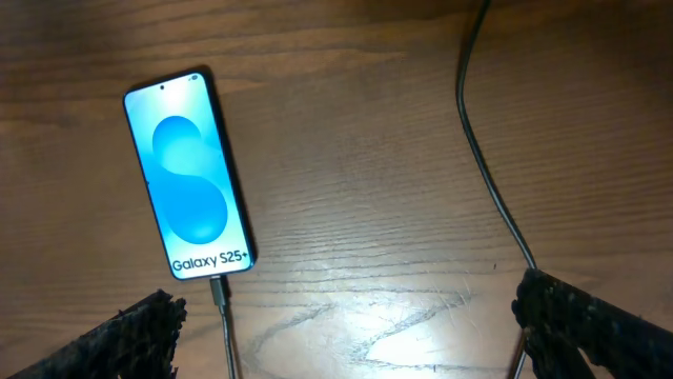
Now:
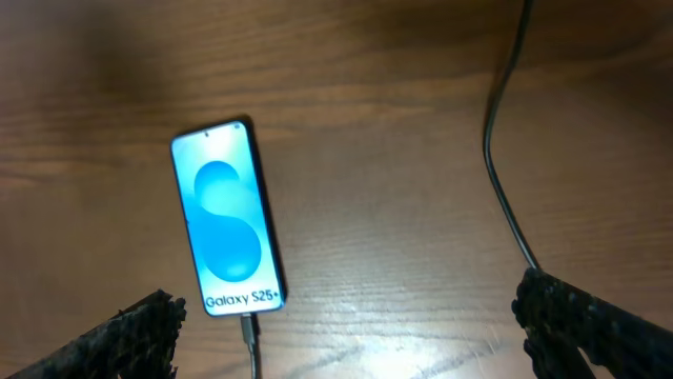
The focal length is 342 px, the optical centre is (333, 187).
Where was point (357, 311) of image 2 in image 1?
[328, 268]
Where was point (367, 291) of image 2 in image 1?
[339, 247]
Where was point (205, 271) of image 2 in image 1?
[170, 233]
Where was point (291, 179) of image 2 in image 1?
[256, 134]
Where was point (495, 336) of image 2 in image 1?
[467, 287]
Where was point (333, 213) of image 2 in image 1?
[302, 168]
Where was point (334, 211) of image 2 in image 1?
[303, 166]
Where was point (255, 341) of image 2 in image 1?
[225, 303]
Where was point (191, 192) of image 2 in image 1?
[150, 150]
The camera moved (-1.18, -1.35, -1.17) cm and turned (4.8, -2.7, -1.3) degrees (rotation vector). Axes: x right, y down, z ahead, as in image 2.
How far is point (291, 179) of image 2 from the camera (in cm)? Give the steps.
Match in image 1: (256, 134)
Lens distortion: small
Without the rotation = (256, 134) rotated by (-4.8, 2.7, 1.3) degrees = (274, 162)
Shift in x = 274 − 291 = -17 px
Pixels from centre = 274 − 333 = -59 px
Depth = (focal length × move right − pixels from centre × move ahead) ÷ shift = (342 × (-1.18) − (-59) × (-1.17)) ÷ (-17) = (-403.56 − 69.03) ÷ (-17) = -472.59 ÷ (-17) = 27.8 cm
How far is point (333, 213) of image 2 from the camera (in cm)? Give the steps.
Match in image 1: (302, 168)
Lens distortion: small
Without the rotation = (302, 168) rotated by (-4.8, 2.7, 1.3) degrees = (318, 196)
Shift in y = 196 − 213 = -17 px
Pixels from centre = 196 − 187 = 9 px
Depth = (focal length × move down − pixels from centre × move ahead) ÷ shift = (342 × (-1.35) − 9 × (-1.17)) ÷ (-17) = (-461.7 − (-10.53)) ÷ (-17) = -451.17 ÷ (-17) = 26.5 cm
